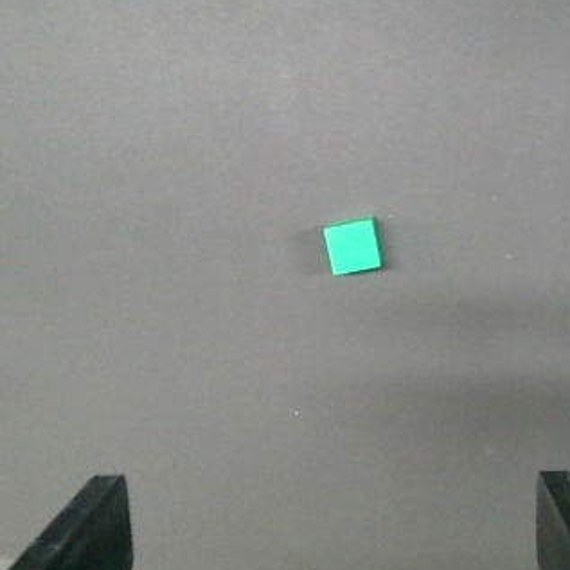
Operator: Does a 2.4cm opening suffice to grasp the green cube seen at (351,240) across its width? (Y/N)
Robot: N
